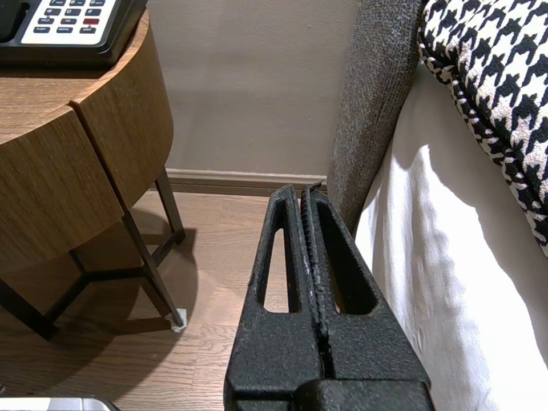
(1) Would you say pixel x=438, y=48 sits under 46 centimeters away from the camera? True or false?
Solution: true
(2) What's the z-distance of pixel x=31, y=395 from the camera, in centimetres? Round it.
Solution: That's 66 centimeters.
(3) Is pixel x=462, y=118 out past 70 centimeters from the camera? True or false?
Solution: false
